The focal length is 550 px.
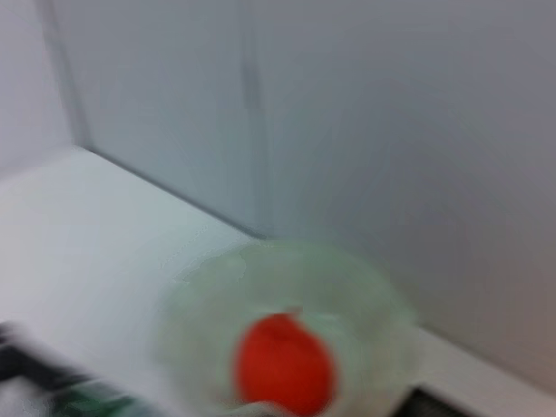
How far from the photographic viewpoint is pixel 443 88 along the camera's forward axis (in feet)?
1.354

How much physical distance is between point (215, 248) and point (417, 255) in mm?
250

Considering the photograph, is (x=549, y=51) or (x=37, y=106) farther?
(x=37, y=106)

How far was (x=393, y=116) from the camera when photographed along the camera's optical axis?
1.489 ft

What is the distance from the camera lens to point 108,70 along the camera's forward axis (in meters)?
0.711

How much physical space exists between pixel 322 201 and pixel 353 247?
0.055 metres

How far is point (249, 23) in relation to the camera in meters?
0.513

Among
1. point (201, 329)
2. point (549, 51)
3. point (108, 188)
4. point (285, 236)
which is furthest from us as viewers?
point (108, 188)

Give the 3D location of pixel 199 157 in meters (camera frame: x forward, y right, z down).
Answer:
(0.667, -0.096, -0.062)

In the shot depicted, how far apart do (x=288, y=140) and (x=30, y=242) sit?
1.136 feet

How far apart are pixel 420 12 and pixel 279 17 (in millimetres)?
136

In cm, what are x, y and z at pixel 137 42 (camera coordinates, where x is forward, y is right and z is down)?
(64.4, -16.3, -19.3)

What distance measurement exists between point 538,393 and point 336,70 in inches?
12.70

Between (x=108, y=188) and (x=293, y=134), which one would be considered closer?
(x=293, y=134)

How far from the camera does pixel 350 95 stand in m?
0.473

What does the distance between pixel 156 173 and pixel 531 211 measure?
1.622 feet

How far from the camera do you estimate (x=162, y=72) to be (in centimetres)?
63.7

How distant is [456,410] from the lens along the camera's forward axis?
32.0cm

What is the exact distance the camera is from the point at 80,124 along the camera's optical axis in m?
0.834

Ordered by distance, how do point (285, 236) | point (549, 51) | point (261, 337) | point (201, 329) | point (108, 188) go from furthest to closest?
point (108, 188), point (285, 236), point (201, 329), point (261, 337), point (549, 51)

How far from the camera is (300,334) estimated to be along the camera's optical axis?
1.482 feet

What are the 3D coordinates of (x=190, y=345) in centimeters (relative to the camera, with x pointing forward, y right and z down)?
(49.9, -7.9, 12.5)

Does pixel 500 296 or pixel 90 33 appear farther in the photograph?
pixel 90 33
